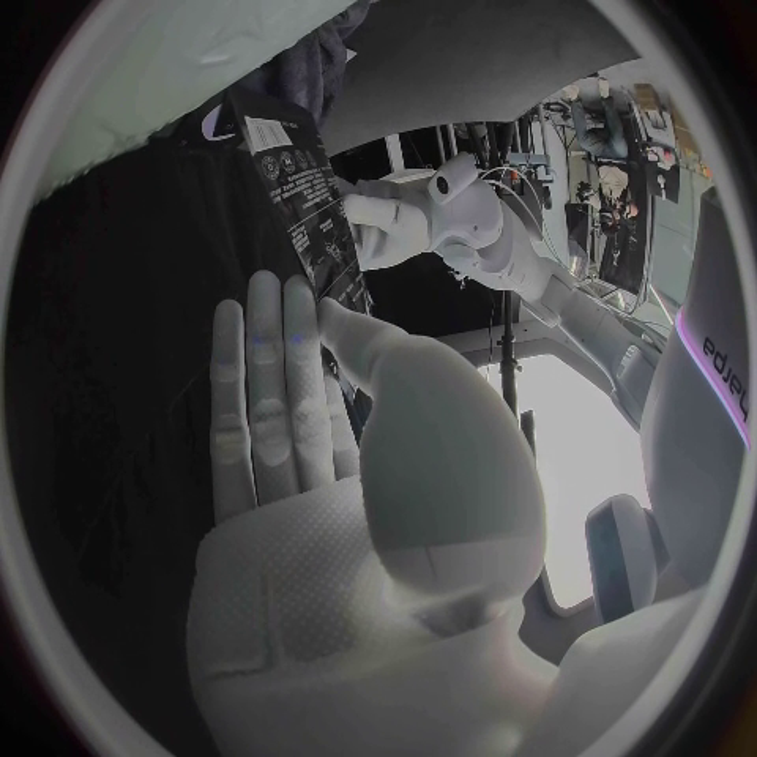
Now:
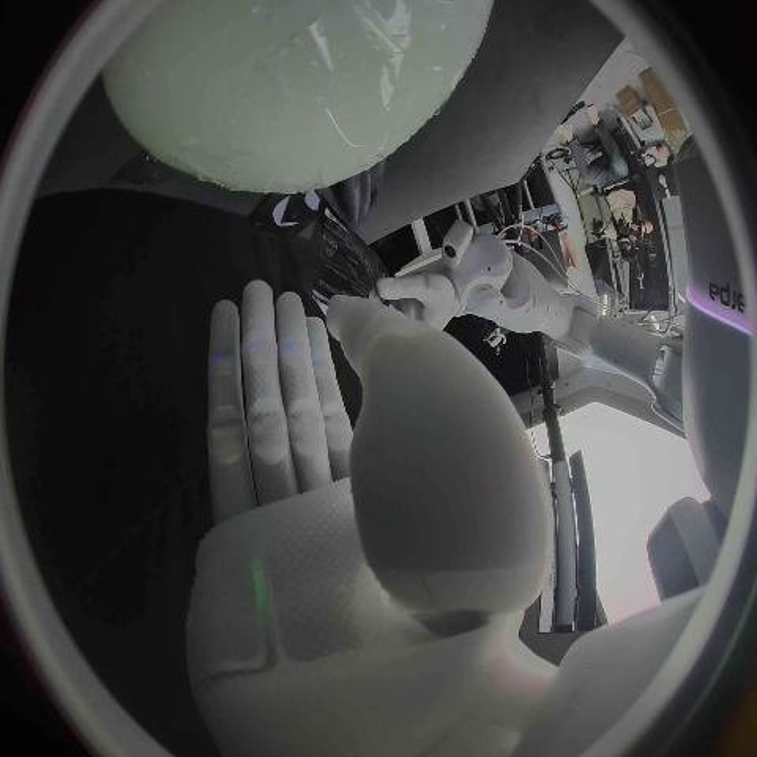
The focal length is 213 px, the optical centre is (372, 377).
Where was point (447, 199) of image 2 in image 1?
[427, 119]
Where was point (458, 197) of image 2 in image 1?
[440, 120]
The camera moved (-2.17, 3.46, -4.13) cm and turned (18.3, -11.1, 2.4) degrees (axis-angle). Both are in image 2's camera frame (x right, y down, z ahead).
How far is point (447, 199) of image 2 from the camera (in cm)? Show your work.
Match in image 1: (427, 119)
Lens distortion: too large to triangulate
Depth ≈ 47.9 cm
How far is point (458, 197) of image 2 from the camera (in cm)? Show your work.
Match in image 1: (440, 120)
Lens distortion: too large to triangulate
Depth ≈ 48.0 cm
